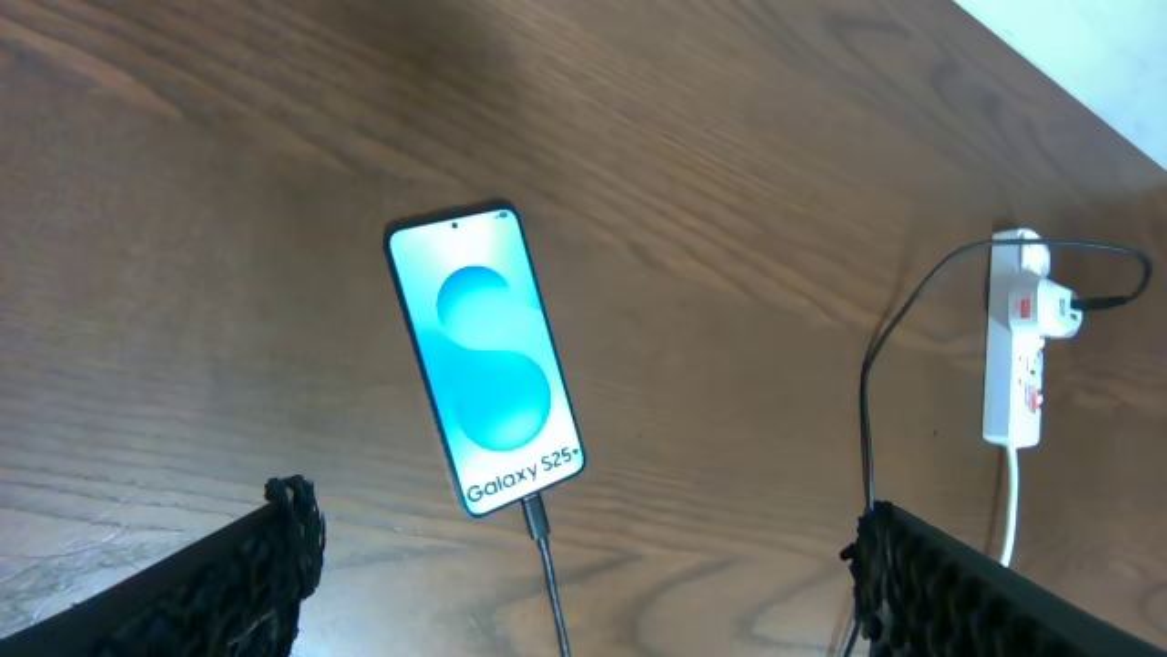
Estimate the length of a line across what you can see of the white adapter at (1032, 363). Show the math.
Real span ≈ 18.8 cm
Endpoints: (1029, 446), (1037, 246)
Span in the image = √((1037 − 1029)² + (446 − 246)²) = 200 px
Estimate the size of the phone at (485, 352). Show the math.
Real span ≈ 16.1 cm
Endpoints: (445, 210), (527, 496)
Span in the image = √((527 − 445)² + (496 − 210)²) = 298 px
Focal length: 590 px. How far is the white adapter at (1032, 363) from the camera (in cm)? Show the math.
Distance = focal length × real span / span in the image = 590 × 18.8 / 200 = 55.5 cm
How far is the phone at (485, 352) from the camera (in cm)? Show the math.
Distance = focal length × real span / span in the image = 590 × 16.1 / 298 = 31.9 cm
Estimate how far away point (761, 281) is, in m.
0.425
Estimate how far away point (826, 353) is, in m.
0.455
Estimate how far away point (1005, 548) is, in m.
0.530
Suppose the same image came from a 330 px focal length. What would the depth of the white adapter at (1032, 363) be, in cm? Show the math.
Distance = focal length × real span / span in the image = 330 × 18.8 / 200 = 31.0 cm
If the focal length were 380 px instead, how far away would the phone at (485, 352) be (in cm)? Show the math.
Distance = focal length × real span / span in the image = 380 × 16.1 / 298 = 20.5 cm
